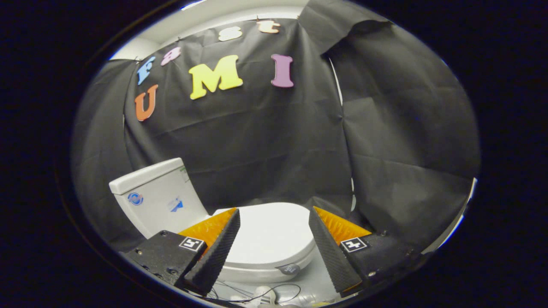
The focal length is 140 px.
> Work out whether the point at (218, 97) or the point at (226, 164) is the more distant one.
point at (226, 164)
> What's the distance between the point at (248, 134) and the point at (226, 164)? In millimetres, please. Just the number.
310
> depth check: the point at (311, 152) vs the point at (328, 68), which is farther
point at (311, 152)
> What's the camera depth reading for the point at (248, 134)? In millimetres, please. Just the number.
934
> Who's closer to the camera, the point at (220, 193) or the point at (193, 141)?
point at (193, 141)
